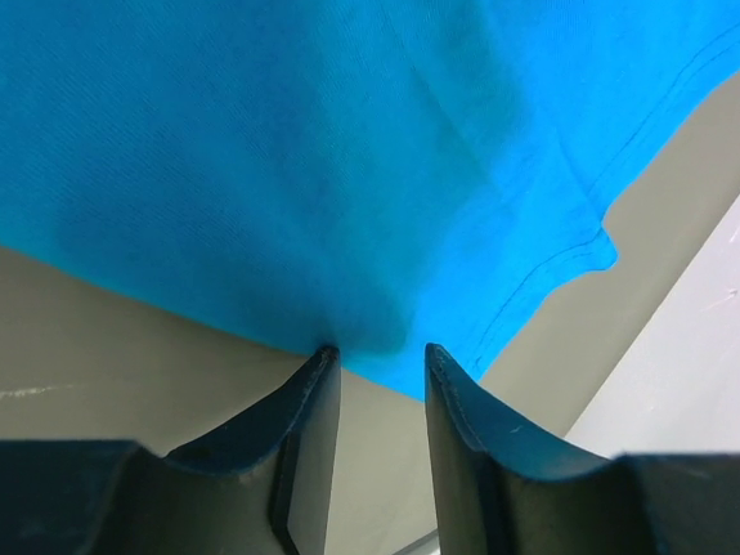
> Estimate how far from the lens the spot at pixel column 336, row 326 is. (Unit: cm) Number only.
14.2
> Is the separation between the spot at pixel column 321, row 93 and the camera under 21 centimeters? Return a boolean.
true
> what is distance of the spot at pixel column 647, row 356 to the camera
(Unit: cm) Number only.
44.8
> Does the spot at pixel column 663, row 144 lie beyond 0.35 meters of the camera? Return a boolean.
false
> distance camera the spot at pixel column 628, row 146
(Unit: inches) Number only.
7.5
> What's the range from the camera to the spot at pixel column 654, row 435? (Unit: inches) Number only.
17.6
